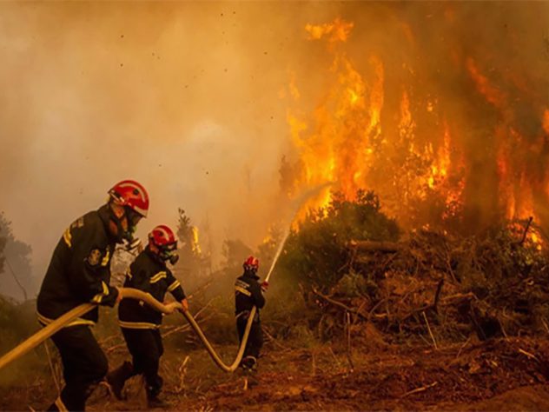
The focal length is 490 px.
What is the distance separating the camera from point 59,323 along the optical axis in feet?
14.3

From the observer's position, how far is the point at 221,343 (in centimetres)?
1152

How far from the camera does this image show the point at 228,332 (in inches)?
457

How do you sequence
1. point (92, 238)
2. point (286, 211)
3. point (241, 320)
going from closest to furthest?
point (92, 238) < point (241, 320) < point (286, 211)

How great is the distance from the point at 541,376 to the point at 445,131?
1784 centimetres

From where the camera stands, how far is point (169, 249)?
6.93 metres

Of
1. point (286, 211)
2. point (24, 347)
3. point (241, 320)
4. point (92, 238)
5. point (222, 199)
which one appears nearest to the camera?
point (24, 347)

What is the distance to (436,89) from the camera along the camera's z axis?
23.6m

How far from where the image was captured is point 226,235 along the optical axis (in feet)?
107

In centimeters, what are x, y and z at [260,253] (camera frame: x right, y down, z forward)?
(-69, 229, 2349)

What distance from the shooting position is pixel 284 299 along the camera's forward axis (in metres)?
13.0

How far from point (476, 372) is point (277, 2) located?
1011 inches

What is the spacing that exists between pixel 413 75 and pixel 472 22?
150 inches

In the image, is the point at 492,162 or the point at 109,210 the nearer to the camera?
the point at 109,210

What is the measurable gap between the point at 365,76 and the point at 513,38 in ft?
23.4

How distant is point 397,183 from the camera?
22032 millimetres

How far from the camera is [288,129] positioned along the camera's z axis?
26.7 meters

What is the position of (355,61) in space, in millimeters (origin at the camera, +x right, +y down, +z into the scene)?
(4070, -7242, 24338)

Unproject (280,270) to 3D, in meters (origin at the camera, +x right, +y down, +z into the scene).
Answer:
(0.18, 2.02, 15.18)

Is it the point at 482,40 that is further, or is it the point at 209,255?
the point at 209,255

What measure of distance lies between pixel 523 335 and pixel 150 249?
302 inches

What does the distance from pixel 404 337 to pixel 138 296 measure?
6.66m

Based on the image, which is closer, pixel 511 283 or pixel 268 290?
pixel 511 283
